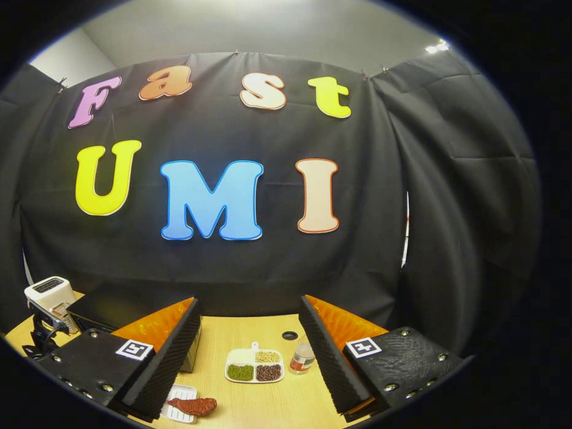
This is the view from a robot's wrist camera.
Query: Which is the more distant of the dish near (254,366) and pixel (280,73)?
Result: Pixel (280,73)
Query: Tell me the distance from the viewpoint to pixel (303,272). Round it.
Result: Approx. 70 cm
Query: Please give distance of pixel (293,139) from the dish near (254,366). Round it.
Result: Approx. 83 cm
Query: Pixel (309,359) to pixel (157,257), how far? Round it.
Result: Approx. 60 cm
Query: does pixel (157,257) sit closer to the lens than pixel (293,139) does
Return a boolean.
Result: True
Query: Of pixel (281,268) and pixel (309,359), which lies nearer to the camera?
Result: Pixel (309,359)
